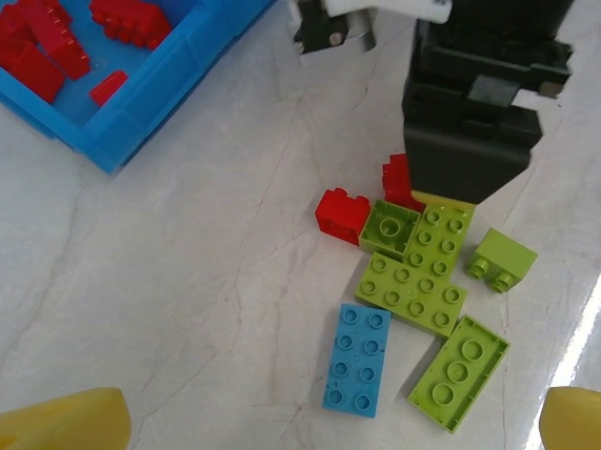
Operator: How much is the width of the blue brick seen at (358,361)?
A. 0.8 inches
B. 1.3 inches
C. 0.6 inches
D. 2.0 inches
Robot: B.
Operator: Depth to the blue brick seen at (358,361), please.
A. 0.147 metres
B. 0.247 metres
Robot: B.
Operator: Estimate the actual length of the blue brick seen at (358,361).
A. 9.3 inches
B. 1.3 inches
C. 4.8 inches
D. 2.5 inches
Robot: D.
